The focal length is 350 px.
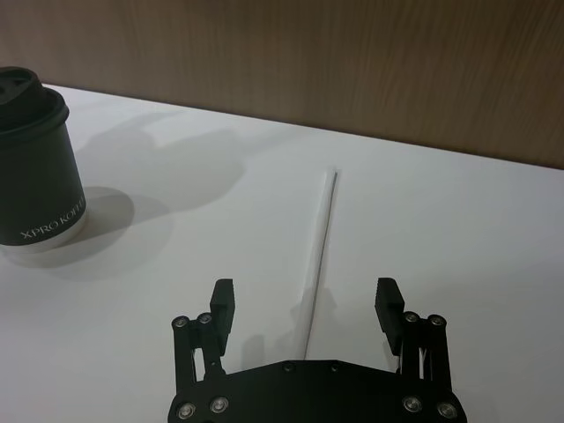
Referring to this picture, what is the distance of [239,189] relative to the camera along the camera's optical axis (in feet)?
1.03

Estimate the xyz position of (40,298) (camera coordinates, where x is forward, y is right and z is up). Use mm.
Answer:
(217, -154, -55)

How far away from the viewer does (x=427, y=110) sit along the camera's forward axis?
36.9 cm

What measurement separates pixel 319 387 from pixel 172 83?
0.43 m

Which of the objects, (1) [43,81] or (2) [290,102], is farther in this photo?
(1) [43,81]

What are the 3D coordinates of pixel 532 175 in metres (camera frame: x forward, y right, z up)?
(0.354, 0.257, 0.037)

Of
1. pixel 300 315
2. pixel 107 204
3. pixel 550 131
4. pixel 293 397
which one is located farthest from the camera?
pixel 550 131

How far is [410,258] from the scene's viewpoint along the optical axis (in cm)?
26.0

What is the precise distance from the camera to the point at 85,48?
1.467 ft

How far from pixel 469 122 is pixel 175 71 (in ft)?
1.14

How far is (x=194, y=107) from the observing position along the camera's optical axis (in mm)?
454

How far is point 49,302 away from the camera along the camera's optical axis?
21.5cm

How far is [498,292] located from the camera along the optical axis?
240mm

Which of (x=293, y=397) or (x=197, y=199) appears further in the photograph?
(x=197, y=199)

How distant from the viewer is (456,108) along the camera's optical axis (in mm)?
359

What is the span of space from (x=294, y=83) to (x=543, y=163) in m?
0.28

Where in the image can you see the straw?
(319, 247)

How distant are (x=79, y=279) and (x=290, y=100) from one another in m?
0.29
